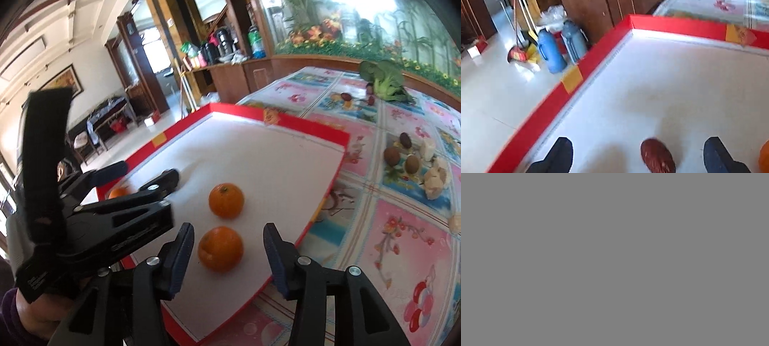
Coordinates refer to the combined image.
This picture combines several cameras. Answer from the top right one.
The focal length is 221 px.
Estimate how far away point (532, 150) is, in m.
0.16
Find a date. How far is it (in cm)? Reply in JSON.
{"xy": [657, 164], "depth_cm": 13.2}
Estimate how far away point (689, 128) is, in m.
0.17
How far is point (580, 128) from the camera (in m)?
0.18
